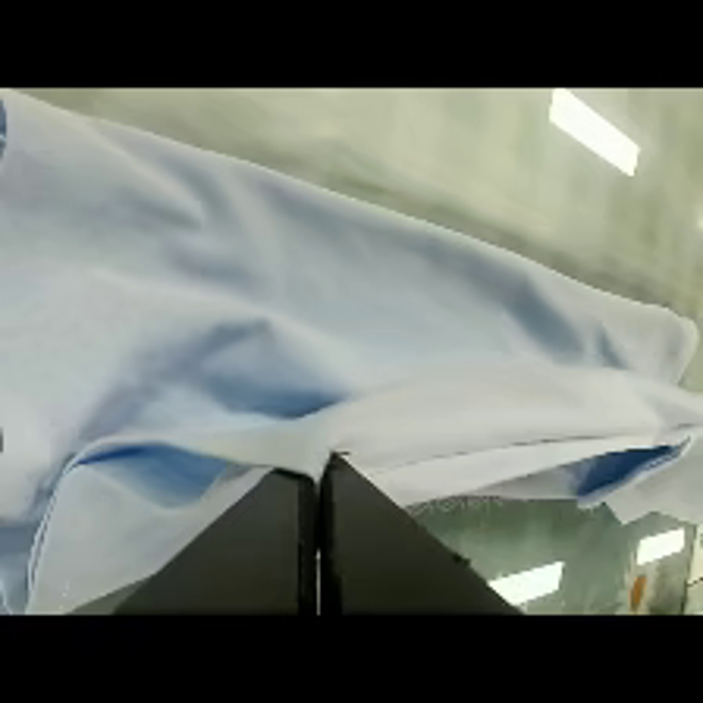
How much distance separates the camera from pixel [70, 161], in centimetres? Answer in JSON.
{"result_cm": 24.4}

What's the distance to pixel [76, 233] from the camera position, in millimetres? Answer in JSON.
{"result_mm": 250}

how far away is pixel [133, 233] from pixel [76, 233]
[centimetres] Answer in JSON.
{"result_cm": 2.0}

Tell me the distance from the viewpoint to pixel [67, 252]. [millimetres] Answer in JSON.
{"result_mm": 249}

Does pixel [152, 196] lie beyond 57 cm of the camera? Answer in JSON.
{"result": false}

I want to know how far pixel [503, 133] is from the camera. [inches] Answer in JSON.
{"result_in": 17.6}

